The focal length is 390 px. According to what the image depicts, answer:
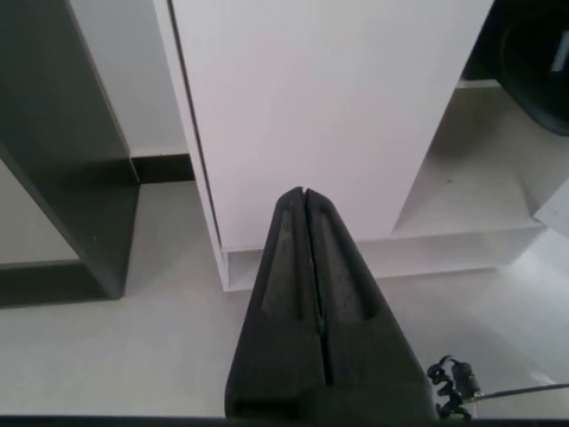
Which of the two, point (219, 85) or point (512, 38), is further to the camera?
point (512, 38)

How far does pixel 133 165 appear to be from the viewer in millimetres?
691

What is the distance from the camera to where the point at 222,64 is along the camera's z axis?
12.09 inches

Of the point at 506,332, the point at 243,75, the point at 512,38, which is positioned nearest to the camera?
the point at 243,75

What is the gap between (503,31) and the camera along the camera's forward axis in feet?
1.378

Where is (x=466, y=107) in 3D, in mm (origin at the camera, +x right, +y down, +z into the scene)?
(303, -177, 655)

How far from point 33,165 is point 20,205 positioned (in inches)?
2.08

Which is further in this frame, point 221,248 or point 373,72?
point 221,248

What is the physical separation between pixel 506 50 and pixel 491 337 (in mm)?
400

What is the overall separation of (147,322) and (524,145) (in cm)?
60.7

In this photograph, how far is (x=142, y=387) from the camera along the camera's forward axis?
520 mm

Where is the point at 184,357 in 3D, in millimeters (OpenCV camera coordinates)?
(-144, 206, 546)

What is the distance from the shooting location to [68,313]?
1.884 ft

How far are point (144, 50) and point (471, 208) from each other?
0.512 m

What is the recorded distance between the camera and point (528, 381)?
0.547m

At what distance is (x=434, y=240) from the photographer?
0.633 m

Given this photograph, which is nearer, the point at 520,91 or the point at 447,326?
the point at 520,91

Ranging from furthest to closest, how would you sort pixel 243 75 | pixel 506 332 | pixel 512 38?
pixel 506 332 > pixel 512 38 > pixel 243 75

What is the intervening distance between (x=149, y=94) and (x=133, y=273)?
0.939 feet

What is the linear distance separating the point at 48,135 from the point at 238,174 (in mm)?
212

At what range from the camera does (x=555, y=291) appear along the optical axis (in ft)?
2.051

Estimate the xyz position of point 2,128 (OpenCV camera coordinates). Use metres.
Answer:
(-0.250, -0.075, 0.334)

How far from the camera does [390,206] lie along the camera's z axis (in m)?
0.472
